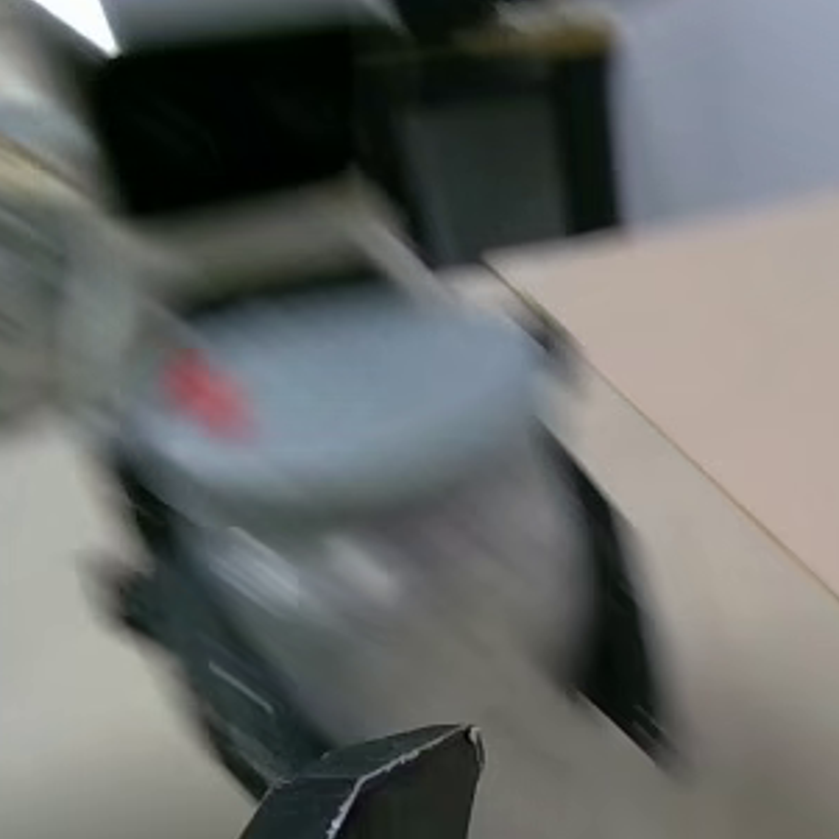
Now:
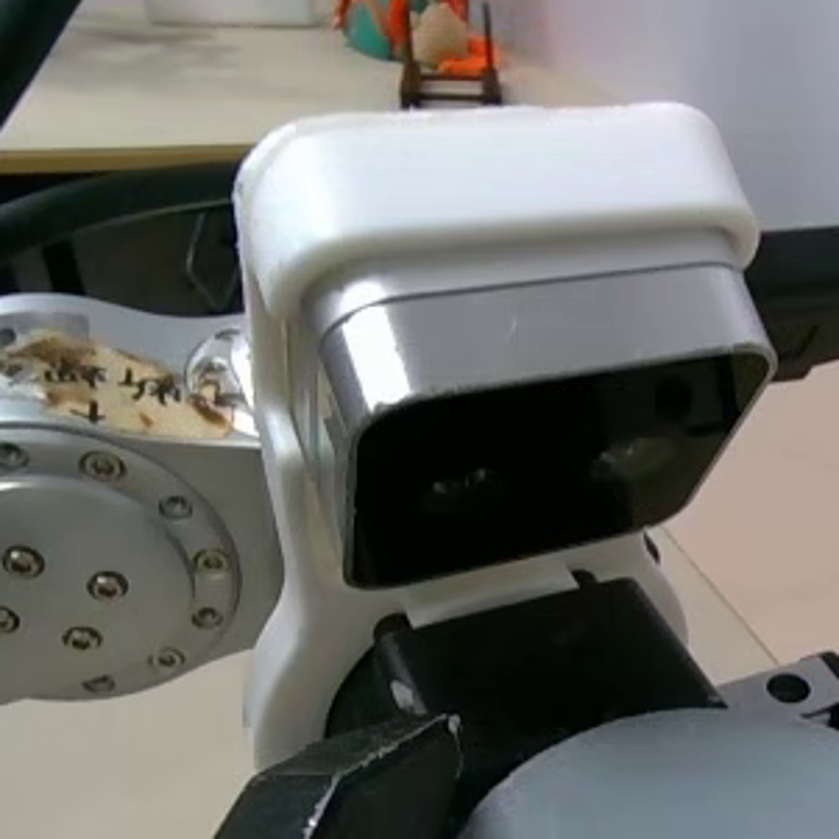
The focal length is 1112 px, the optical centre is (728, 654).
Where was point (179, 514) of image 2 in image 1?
[46, 263]
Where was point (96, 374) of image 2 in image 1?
out of view
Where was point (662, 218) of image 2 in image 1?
out of view
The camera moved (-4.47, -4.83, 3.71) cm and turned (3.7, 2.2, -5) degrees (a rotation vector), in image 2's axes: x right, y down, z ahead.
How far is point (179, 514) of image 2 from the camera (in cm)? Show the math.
In image 1: (46, 263)
Lens distortion: small
Without the rotation = (46, 263) rotated by (-3.7, -2.2, 5) degrees = (36, 274)
Disparity in y = 274 - 514 = -240 px
Pixels from centre = 274 - 654 = -380 px
Depth = (focal length * move down - pixels from centre * move ahead) / disparity = (1112 * (-4.83) - (-380) * 3.71) / (-240) = (-5370.96 - (-1409.8)) / (-240) = -3961.16 / (-240) = 16.5 cm
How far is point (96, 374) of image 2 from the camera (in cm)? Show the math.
In image 1: out of view, so can't triangulate
Depth ≈ 15.8 cm
